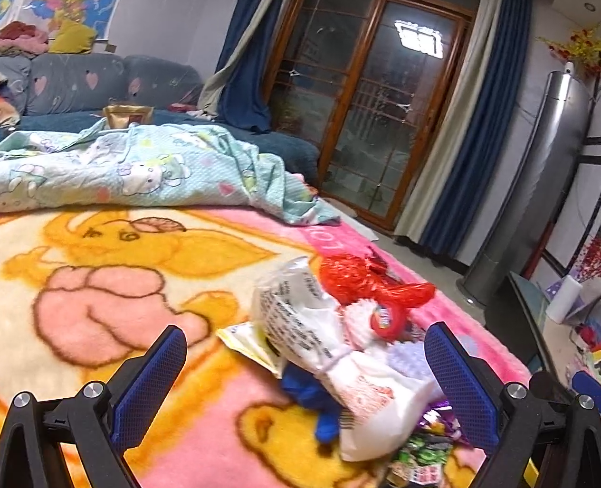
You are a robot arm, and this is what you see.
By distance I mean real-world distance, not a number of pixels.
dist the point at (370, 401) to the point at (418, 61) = 274.5 cm
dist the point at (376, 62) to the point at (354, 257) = 255.8 cm
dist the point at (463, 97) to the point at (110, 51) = 305.6 cm
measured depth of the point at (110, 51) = 185.2 cm
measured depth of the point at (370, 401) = 15.5 cm
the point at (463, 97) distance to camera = 170.4 cm
